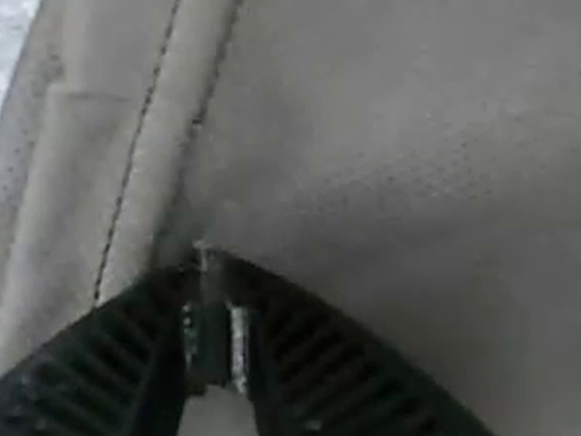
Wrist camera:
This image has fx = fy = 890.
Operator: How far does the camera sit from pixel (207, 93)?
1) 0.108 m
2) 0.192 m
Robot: 1
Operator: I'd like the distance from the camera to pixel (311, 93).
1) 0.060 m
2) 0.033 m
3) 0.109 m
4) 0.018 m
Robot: 3
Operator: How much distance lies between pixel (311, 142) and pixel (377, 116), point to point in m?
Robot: 0.009 m
